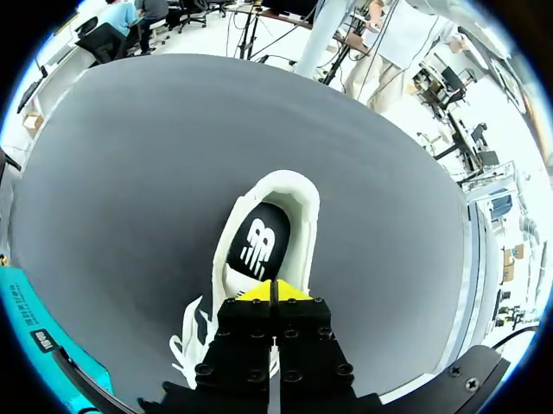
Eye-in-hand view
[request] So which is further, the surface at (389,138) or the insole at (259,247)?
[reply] The surface at (389,138), it's more distant.
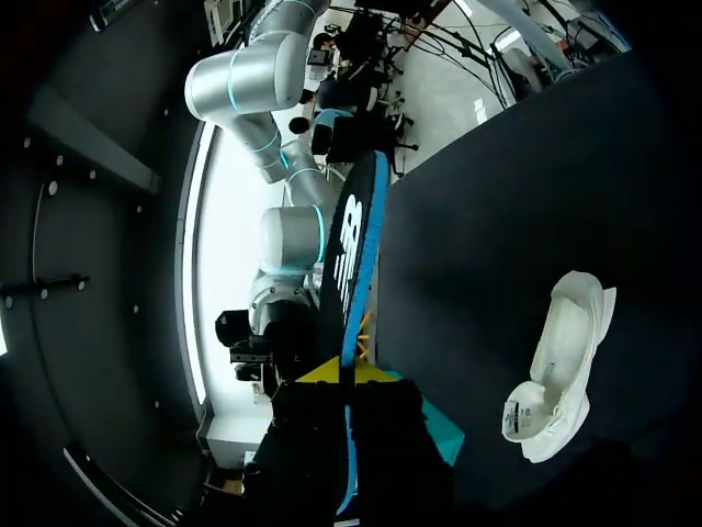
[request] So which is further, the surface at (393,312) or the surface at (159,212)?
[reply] The surface at (159,212), it's more distant.
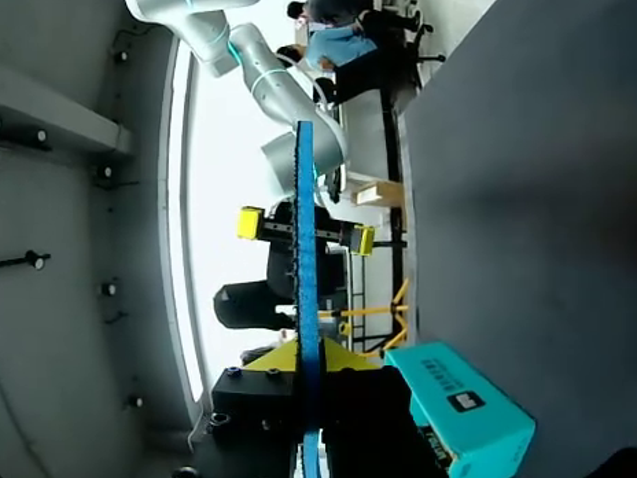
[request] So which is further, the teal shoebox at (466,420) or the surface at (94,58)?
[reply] The surface at (94,58), it's more distant.
